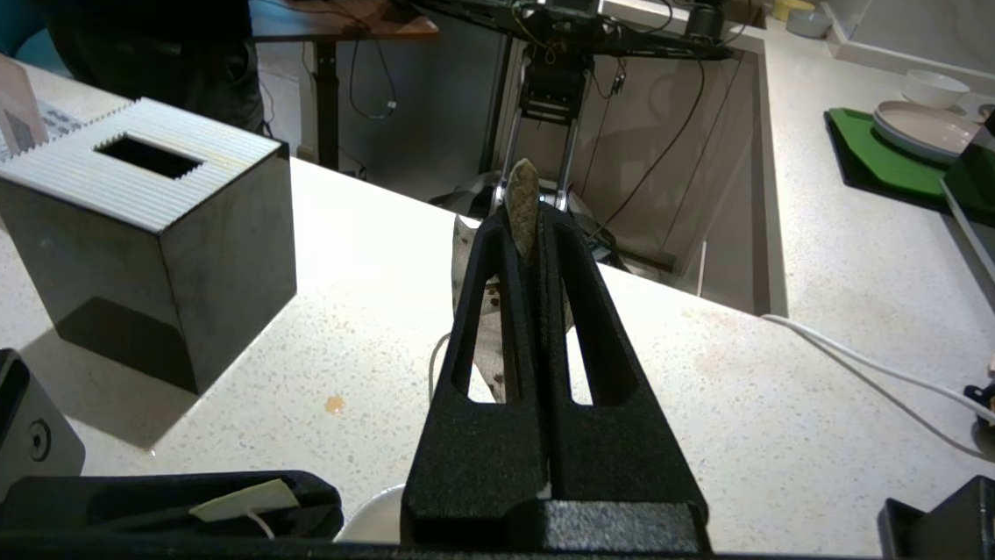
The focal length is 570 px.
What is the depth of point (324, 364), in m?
0.46
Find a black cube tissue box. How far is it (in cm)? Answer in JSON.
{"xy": [145, 234], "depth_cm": 33.4}
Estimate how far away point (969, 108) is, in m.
1.16
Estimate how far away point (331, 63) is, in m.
1.47
